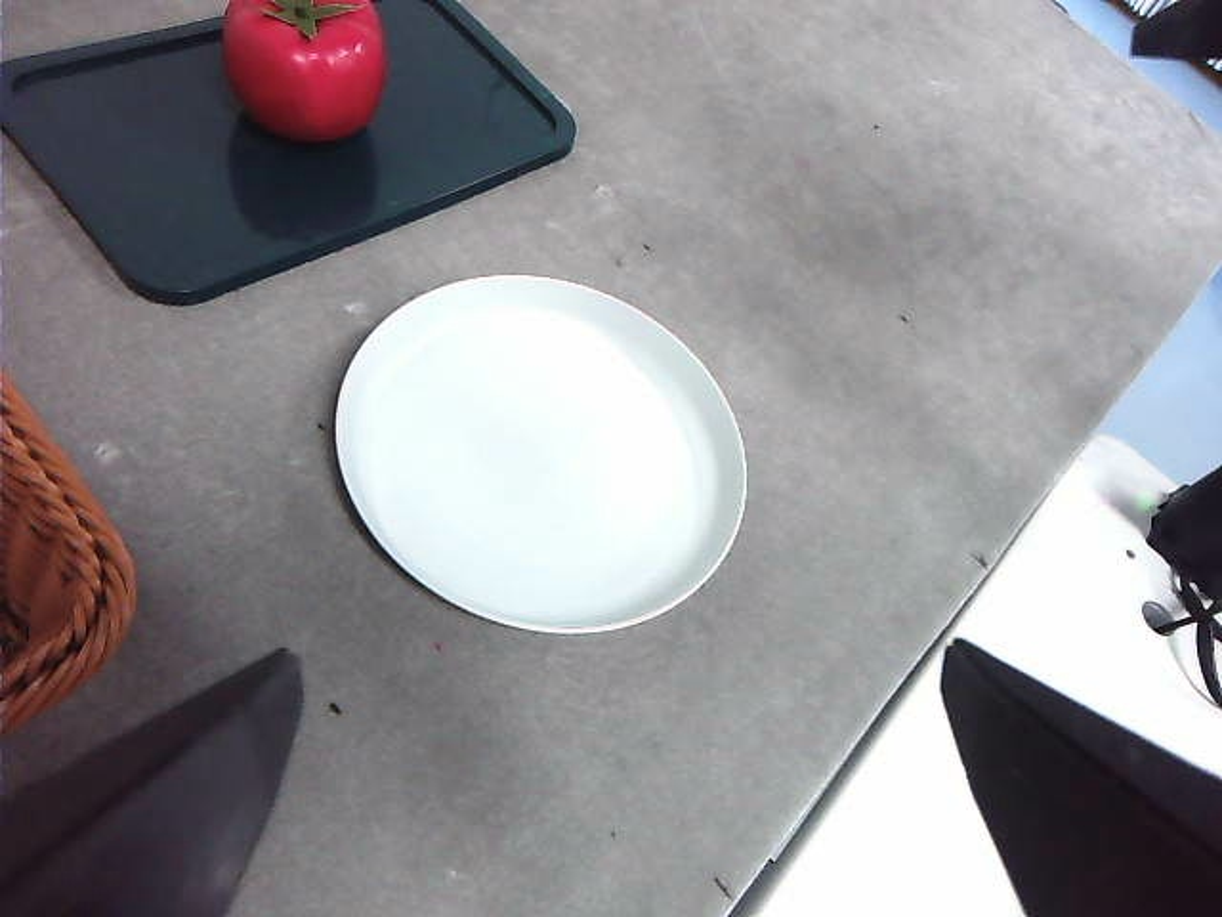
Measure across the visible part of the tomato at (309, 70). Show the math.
True size ~ 7.6 cm
Edges: (226, 70), (386, 70)
Size in pixels = 386 - 226 = 160 px
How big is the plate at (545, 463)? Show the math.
True size ~ 18.7 cm
Edges: (341, 397), (741, 511)
Size in pixels = sqrt((741 - 341)**2 + (511 - 397)**2) = 416 px
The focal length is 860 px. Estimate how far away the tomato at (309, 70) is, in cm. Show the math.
Distance from the camera = focal length * true size / size in pixels = 860 * 7.6 / 160 = 40.9 cm
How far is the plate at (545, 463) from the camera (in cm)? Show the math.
Distance from the camera = focal length * true size / size in pixels = 860 * 18.7 / 416 = 38.7 cm
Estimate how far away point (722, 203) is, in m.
0.545
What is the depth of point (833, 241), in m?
0.559
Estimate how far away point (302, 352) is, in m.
0.395
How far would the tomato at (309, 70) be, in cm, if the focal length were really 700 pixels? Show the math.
Distance from the camera = focal length * true size / size in pixels = 700 * 7.6 / 160 = 33.2 cm
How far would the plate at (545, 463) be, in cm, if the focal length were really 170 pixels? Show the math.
Distance from the camera = focal length * true size / size in pixels = 170 * 18.7 / 416 = 7.6 cm
